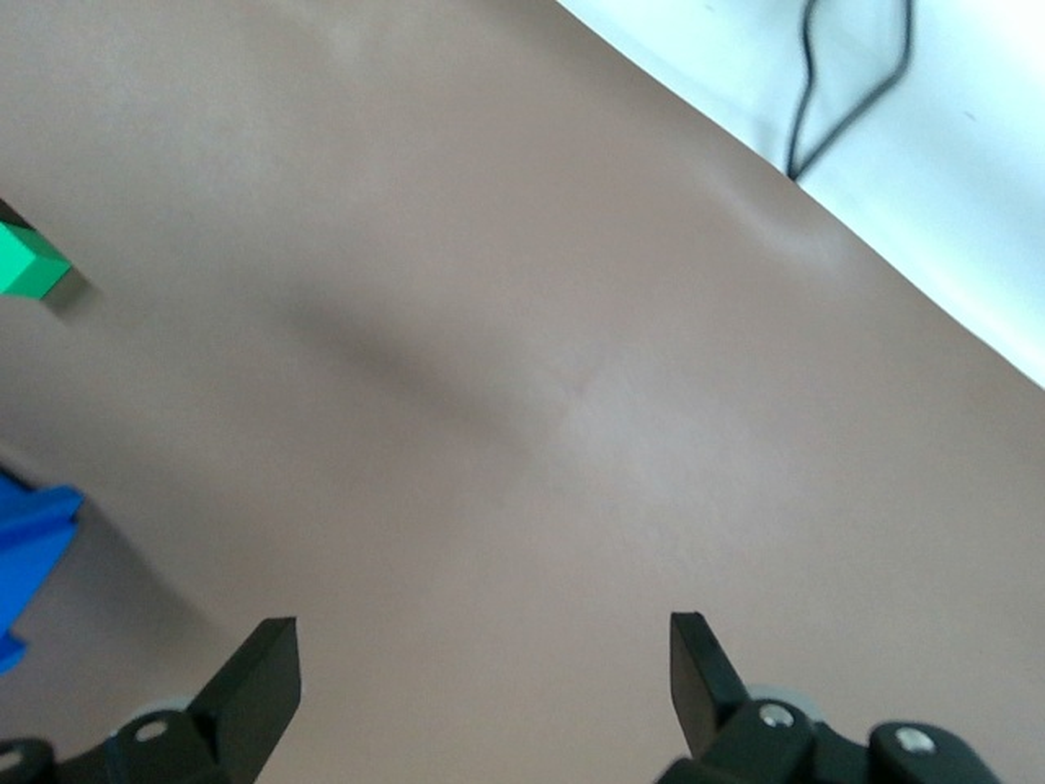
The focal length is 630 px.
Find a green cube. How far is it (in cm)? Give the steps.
Location: (30, 265)
Edge pixels: (35, 232), (35, 299)
Size in the image = 299 − 232 = 67 px
Real size ≈ 4.7 cm
Depth = focal length × real size / size in the image = 630 × 4.7 / 67 = 44.2 cm
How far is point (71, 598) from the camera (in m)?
0.466
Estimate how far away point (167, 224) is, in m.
0.459
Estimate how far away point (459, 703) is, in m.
0.473
